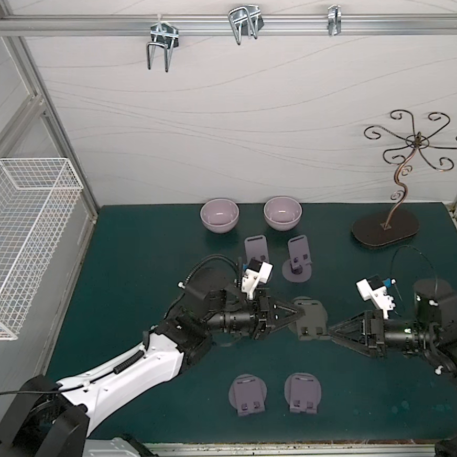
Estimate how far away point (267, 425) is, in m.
0.829
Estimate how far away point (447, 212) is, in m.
1.250
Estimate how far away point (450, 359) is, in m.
0.586
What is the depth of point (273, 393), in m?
0.865
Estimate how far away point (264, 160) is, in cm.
115.1
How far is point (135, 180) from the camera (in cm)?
119.0
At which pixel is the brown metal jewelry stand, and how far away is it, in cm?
(384, 228), 117.2 cm
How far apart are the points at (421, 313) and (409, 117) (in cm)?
58.9
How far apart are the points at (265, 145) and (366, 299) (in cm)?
57.6
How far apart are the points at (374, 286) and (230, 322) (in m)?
0.280
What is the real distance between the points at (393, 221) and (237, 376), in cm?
64.6
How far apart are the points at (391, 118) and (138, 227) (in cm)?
79.3
